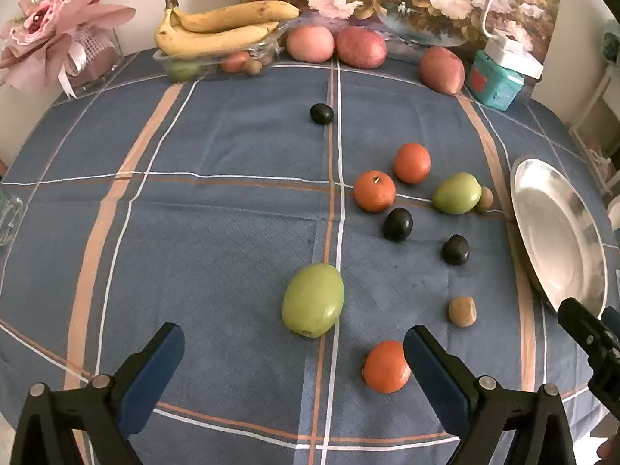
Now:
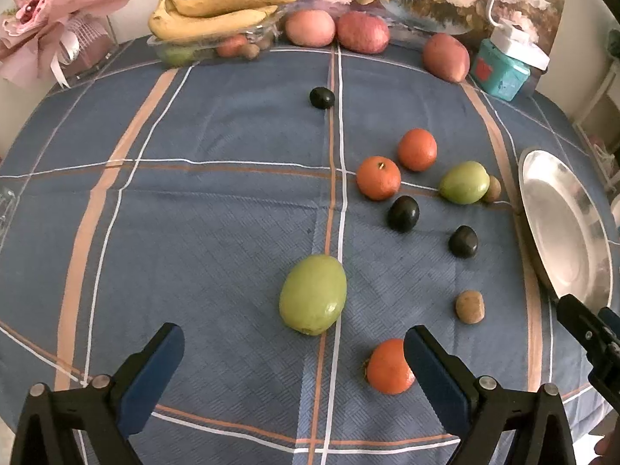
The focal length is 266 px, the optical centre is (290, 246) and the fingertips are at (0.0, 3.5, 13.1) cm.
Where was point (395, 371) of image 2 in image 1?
[390, 371]
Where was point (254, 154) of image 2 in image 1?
[257, 168]
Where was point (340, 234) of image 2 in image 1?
[339, 244]
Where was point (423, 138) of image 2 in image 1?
[417, 152]
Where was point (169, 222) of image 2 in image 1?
[176, 232]
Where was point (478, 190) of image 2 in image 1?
[470, 200]
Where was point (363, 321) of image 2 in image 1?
[360, 325]
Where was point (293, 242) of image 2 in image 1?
[294, 252]
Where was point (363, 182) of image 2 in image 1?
[360, 195]
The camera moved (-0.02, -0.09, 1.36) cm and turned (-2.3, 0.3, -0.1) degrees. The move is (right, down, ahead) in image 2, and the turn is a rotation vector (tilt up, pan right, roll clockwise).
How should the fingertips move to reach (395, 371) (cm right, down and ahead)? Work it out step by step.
Match in image 1: (390, 371)
Lens distortion: too large to triangulate
Depth by eye ≈ 13.7 cm
Right of the camera ≈ 6.2 cm
Down from the camera ≈ 7.4 cm
Offset = (right, down, depth) − fingertips = (6.2, 7.4, 13.7) − (0.0, 3.5, 13.1) = (6.2, 3.9, 0.6) cm
Is that point where the fingertips would close? no
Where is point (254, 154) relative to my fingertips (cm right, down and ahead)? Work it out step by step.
Match in image 1: (257, 168)
Lens distortion: small
Corrected for the turn = (257, 168) rotated by (2.3, -0.3, 0.1) degrees = (255, 156)
Parallax in y = 156 − 154 = 2 px, too small to triangulate
Depth by eye ≈ 22.5 cm
Right of the camera ≈ -3.3 cm
Down from the camera ≈ -8.3 cm
Offset = (right, down, depth) − fingertips = (-3.3, -8.3, 22.5) − (0.0, 3.5, 13.1) = (-3.3, -11.8, 9.4) cm
Is that point where the fingertips would close? no
